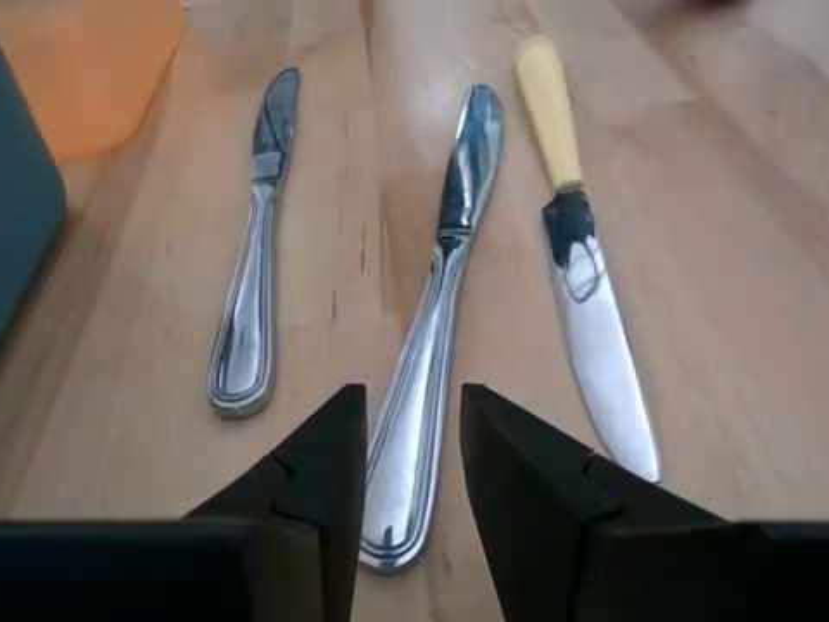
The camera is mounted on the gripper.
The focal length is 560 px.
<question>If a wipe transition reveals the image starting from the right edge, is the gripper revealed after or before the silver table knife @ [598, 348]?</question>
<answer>after</answer>
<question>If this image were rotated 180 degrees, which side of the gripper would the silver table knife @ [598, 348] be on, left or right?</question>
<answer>left</answer>
